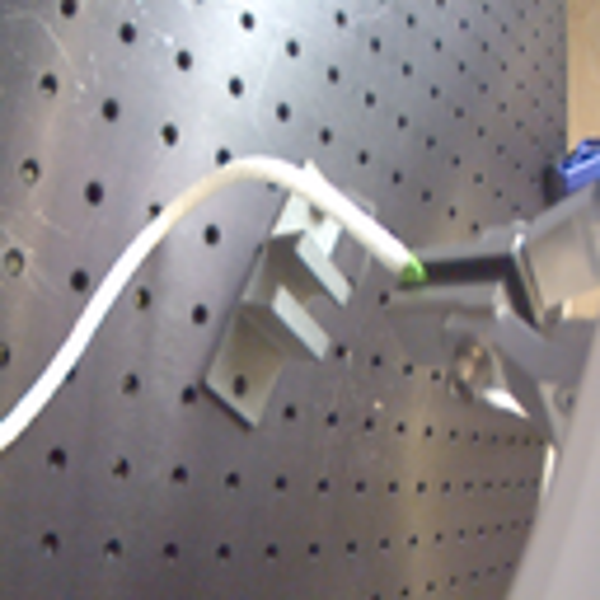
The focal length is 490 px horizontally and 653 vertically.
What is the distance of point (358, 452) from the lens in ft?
0.797

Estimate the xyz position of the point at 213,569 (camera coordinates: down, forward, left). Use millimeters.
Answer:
(85, 196, 39)

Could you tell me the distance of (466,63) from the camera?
291mm

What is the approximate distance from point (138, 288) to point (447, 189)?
184mm

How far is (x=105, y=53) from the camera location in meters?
0.164

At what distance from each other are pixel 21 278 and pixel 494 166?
0.928ft

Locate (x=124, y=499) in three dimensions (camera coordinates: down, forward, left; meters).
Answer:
(0.056, 0.174, 0.069)

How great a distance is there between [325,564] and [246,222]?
0.431ft

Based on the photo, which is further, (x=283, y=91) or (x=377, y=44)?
(x=377, y=44)

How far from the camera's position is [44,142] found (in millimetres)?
153

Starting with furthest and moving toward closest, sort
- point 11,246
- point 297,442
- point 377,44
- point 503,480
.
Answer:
point 503,480 > point 377,44 > point 297,442 > point 11,246

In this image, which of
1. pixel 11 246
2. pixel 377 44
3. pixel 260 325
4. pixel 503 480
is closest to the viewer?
pixel 11 246

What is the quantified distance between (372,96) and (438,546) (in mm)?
204

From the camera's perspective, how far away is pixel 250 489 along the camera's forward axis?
207mm

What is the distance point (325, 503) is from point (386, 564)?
0.190 feet

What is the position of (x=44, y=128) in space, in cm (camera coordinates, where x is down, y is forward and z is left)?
(-4.6, 15.3, 9.1)

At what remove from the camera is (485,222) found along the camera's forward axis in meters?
0.303

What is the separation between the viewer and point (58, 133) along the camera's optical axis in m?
0.156

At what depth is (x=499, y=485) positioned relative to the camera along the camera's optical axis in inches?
12.83

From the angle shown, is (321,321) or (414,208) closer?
(321,321)

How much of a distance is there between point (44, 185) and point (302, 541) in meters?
0.162

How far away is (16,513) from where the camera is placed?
0.149m

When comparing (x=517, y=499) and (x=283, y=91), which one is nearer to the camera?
(x=283, y=91)
